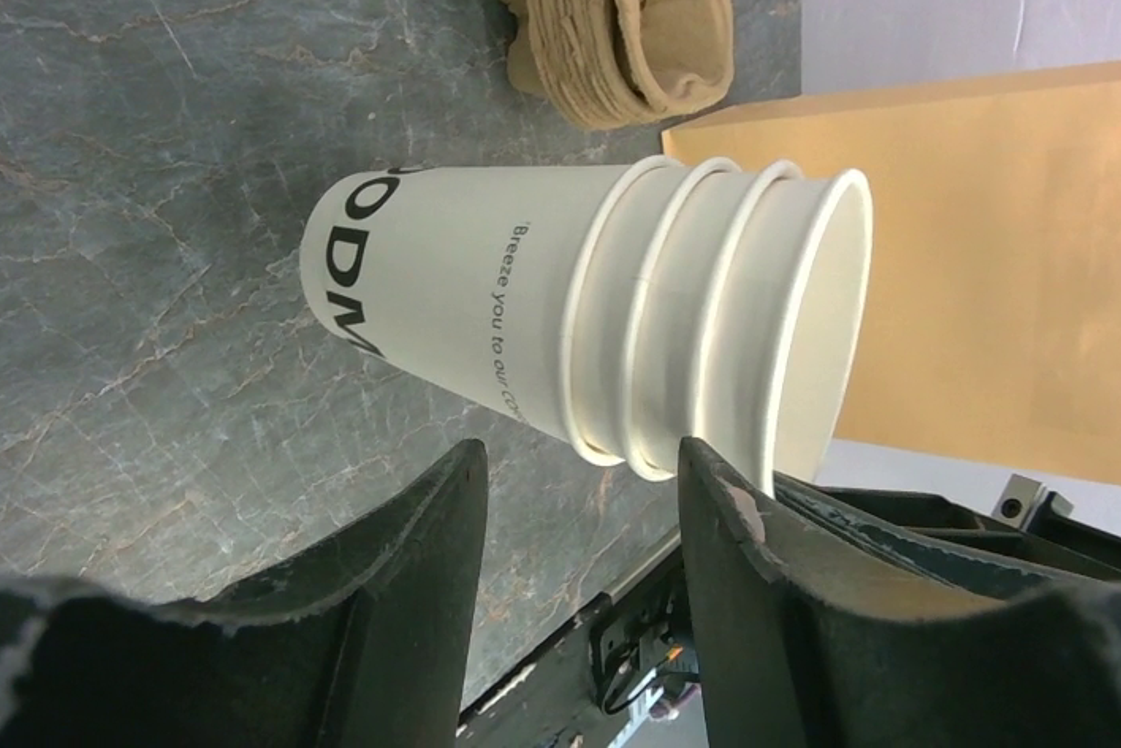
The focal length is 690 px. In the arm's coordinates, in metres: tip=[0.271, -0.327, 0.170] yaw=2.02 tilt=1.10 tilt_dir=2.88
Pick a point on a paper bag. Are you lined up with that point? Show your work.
Paper bag: pixel (1028, 165)
Spot straight below the gripper: (231, 385)
Gap right in the picture ≈ 0.291 m
Gap up in the picture ≈ 0.090 m
Picture right, in the arm's axes = (cos(yaw), sin(yaw)) = (cos(2.02), sin(2.02)) = (-0.434, 0.901)
Picture up, in the arm's axes = (-sin(yaw), cos(yaw)) = (-0.901, -0.434)
Move = gap right × picture right + gap up × picture up = 0.291 × (-0.434, 0.901) + 0.090 × (-0.901, -0.434) = (-0.207, 0.223) m
Goal = tip + move = (0.271, -0.327) + (-0.207, 0.223) = (0.064, -0.104) m
Length of the move = √((-0.207)² + 0.223²) = 0.304 m
Lined up (within 0.02 m)? 0.304 ≥ 0.02, so no
